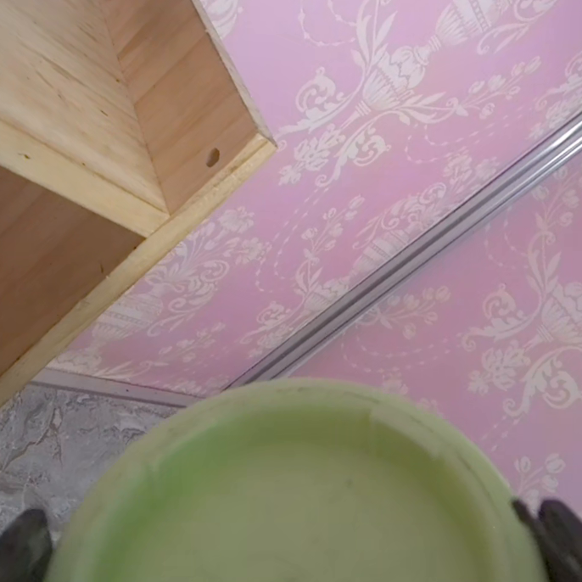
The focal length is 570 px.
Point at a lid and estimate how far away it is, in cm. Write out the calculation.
Pixel: (298, 568)
Opposite edges: (54, 553), (537, 553)
Size in pixels = 537 - 54 = 483 px
True size ~ 7.6 cm
Distance from the camera = focal length * true size / size in pixels = 570 * 7.6 / 483 = 9.0 cm
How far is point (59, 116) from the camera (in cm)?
21.4
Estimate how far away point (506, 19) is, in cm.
65.9
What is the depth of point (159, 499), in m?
0.104
